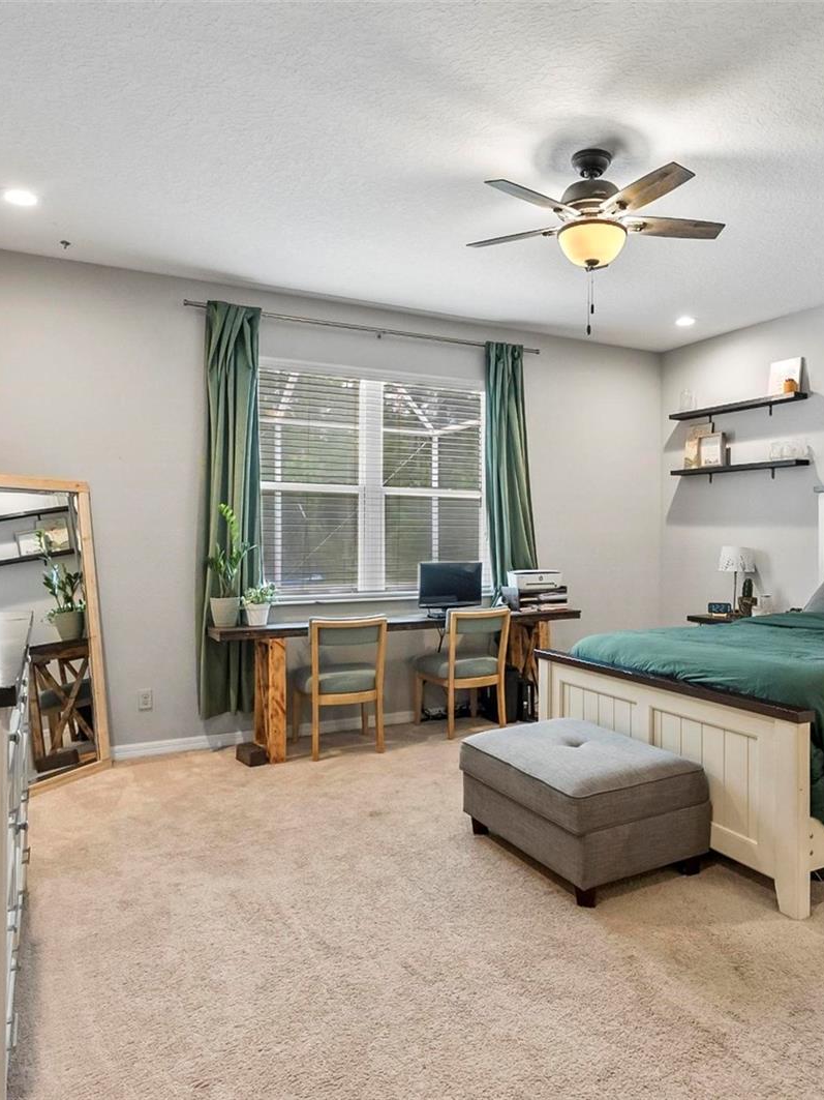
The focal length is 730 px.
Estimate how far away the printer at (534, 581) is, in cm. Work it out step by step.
Edges: (506, 581), (563, 578)
Real size ~ 40.9 cm
Size in pixels = sqrt((563 - 506)**2 + (581 - 578)**2) = 57 px
Distance = focal length * real size / size in pixels = 730 * 40.9 / 57 = 523.8 cm
